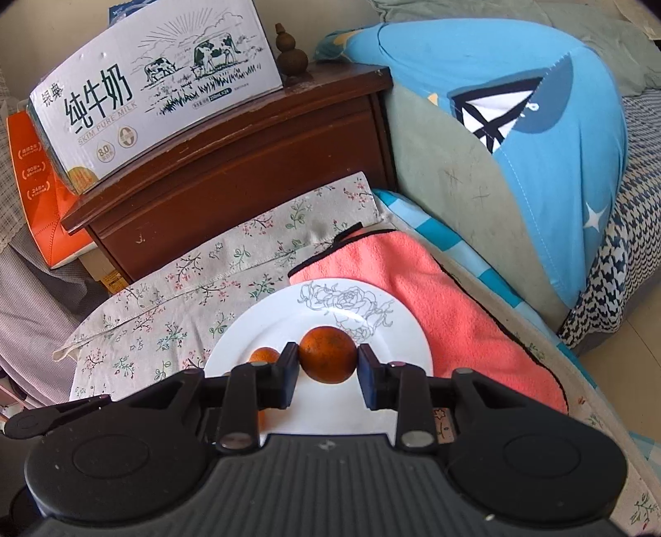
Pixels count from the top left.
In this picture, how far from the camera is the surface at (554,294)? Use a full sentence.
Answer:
The surface at (554,294) has a depth from the camera of 22.1 centimetres.
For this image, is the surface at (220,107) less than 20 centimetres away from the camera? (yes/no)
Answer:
no
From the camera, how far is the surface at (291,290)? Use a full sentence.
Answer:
The surface at (291,290) is at a depth of 30.9 centimetres.
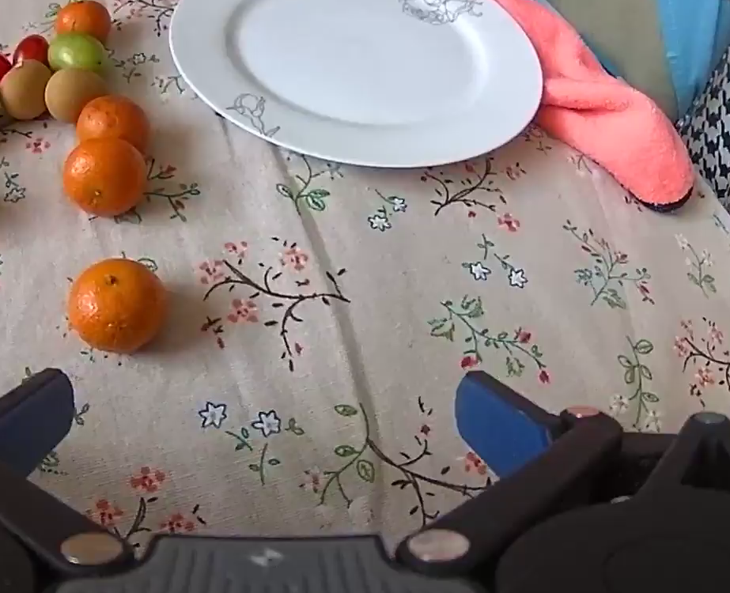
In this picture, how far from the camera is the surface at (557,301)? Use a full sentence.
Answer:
The surface at (557,301) has a depth from the camera of 25.7 centimetres.
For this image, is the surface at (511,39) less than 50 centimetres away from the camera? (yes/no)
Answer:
yes
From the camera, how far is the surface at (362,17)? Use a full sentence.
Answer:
The surface at (362,17) is at a depth of 32.2 centimetres.
